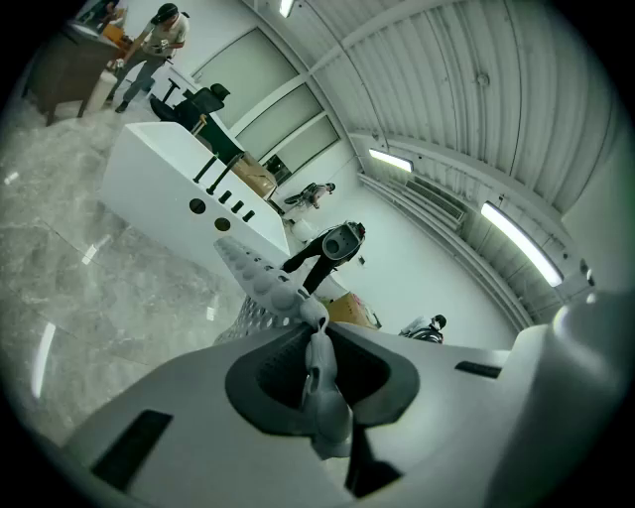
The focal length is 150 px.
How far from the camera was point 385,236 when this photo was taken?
10.319ft

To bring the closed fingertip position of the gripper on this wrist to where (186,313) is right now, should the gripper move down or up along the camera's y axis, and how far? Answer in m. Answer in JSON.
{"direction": "down", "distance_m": 0.327}

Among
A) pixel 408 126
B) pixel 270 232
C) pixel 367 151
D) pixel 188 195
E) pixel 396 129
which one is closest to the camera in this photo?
pixel 188 195

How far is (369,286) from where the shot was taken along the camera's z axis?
112.33 inches

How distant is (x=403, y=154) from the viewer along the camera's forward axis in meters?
2.214

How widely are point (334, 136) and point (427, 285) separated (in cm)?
402.0

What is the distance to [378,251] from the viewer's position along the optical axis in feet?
10.131

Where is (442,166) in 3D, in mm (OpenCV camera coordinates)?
(1868, -1293, 1654)

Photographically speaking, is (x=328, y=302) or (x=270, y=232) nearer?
(x=270, y=232)

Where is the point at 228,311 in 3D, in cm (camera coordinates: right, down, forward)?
(-68.3, 45.4, 102.4)

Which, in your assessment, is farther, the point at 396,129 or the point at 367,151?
the point at 367,151

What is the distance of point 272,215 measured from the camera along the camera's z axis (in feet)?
4.958

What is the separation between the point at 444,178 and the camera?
5.839 ft

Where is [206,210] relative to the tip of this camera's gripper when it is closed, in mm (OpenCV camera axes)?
(-686, -313, 678)

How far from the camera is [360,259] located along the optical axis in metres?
3.177

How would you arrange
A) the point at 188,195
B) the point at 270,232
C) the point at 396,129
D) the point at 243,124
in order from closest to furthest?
1. the point at 188,195
2. the point at 270,232
3. the point at 396,129
4. the point at 243,124

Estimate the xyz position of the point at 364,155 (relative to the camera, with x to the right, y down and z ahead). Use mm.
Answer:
(1262, -2571, 3431)

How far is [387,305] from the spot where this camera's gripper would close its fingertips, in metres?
2.888

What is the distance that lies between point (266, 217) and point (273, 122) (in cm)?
298.0

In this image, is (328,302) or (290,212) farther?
(290,212)

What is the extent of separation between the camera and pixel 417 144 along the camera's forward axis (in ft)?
5.439

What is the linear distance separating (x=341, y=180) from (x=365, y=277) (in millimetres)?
2834

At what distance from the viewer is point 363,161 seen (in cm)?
362.1

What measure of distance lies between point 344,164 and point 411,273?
3.255 metres

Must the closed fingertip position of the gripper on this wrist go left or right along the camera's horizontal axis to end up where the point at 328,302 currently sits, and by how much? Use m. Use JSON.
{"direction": "right", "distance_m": 0.223}

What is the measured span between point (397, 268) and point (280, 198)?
3.338m

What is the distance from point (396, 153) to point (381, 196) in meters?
1.358
